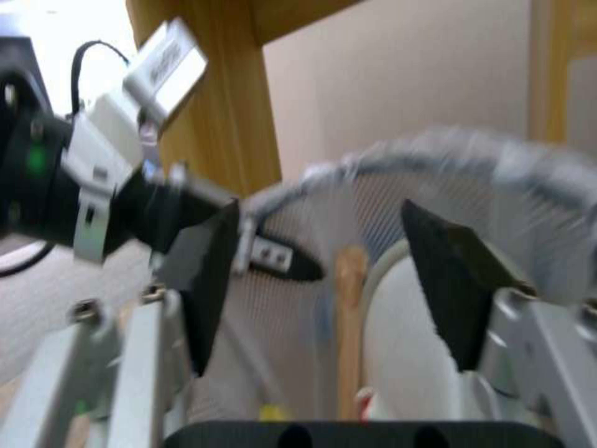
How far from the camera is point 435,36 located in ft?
2.762

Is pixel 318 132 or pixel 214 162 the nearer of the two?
pixel 214 162

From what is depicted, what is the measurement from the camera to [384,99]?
965 mm

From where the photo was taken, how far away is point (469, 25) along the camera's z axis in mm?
795

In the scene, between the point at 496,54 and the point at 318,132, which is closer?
the point at 496,54

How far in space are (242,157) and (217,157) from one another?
7.6 cm

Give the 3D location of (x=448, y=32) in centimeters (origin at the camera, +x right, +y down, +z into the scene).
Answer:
(41.2, -40.1, 82.4)

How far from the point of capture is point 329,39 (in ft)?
3.290

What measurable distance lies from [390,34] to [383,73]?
0.280 ft

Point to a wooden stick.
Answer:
(350, 323)

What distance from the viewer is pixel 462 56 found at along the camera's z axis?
2.705 feet

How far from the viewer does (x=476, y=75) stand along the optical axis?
0.821 m

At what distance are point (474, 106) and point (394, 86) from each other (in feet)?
0.754

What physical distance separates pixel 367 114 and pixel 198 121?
1.853ft

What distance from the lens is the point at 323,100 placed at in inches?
42.03

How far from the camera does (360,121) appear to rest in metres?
1.024

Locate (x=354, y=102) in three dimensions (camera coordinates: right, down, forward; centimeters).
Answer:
(18.7, -31.0, 101.6)
